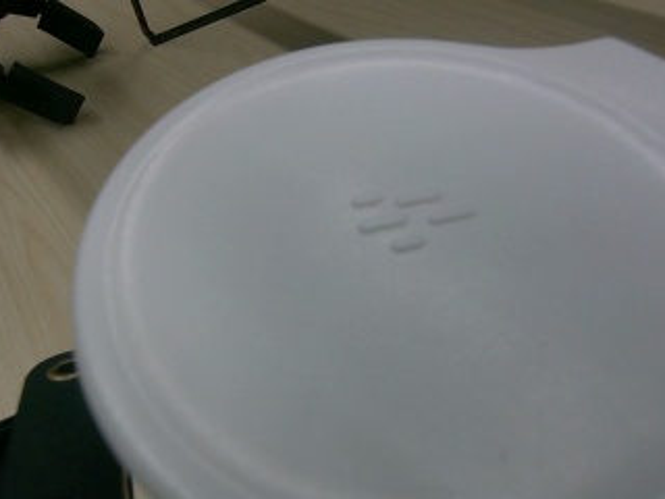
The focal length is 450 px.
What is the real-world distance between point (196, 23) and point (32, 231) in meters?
0.221

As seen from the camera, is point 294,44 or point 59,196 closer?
point 59,196

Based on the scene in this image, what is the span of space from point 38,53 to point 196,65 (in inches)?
5.24

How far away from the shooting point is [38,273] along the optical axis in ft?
0.709

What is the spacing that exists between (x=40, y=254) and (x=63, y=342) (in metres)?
0.056

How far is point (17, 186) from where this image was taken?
25.4cm

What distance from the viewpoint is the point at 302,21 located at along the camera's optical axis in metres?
0.358

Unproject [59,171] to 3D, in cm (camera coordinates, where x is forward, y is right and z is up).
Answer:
(26.1, -16.1, 4.6)

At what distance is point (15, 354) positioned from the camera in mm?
190

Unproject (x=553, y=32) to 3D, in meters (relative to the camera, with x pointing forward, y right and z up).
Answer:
(0.328, 0.160, 0.157)

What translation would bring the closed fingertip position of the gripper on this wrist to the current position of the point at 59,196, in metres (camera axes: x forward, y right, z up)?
(0.135, -0.159, 0.036)

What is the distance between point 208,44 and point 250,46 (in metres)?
0.034

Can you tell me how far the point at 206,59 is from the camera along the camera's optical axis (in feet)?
1.087

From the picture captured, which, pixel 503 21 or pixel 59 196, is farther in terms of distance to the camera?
pixel 503 21

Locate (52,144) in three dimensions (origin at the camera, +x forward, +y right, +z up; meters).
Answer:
(0.276, -0.174, 0.065)

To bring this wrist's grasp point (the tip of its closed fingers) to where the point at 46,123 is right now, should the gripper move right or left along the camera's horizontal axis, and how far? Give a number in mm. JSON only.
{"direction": "left", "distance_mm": 193}

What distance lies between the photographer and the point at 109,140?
0.910 ft

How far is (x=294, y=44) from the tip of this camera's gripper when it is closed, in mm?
276

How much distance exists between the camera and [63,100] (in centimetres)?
27.4

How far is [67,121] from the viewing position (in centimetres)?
28.2

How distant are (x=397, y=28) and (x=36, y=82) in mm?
249

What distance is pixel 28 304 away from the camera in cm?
20.5

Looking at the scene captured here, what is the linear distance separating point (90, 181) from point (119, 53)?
14.5cm
